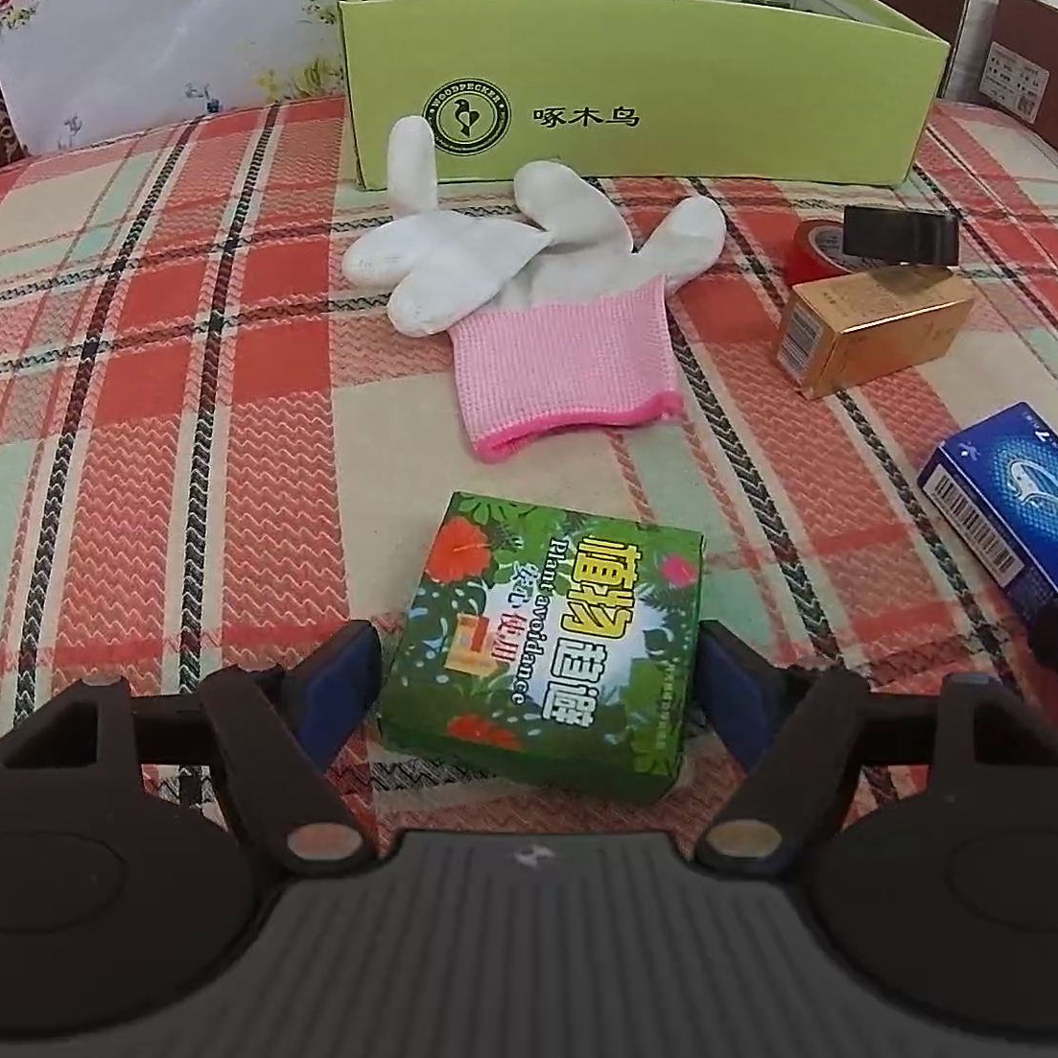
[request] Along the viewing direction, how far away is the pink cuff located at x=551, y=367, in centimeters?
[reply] Roughly 21.3 centimeters from the viewpoint.
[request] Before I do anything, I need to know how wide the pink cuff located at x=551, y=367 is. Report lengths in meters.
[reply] The pink cuff located at x=551, y=367: about 0.064 meters.
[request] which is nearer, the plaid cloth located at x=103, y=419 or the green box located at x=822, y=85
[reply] It looks like the plaid cloth is nearer.
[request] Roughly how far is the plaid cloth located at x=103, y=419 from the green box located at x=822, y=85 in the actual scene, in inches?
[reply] About 12.7 inches, straight-line.
